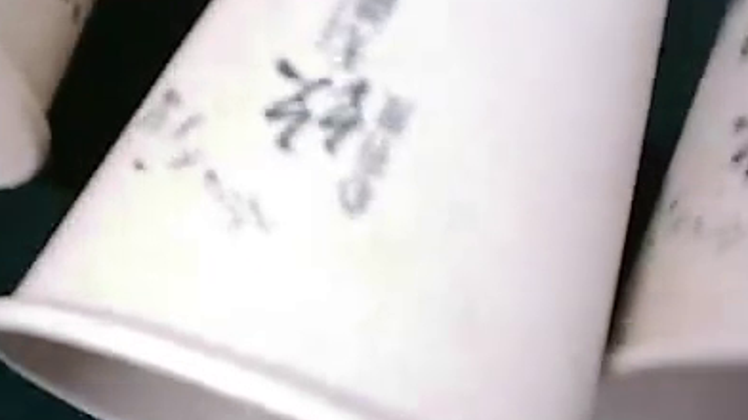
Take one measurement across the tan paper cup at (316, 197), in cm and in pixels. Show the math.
Physical span ≈ 6.2 cm
Opposite edges: (104, 166), (621, 243)
Span in pixels = √((621 - 104)² + (243 - 166)²) = 523 px
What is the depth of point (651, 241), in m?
0.116
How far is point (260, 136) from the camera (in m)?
0.089
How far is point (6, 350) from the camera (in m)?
0.111
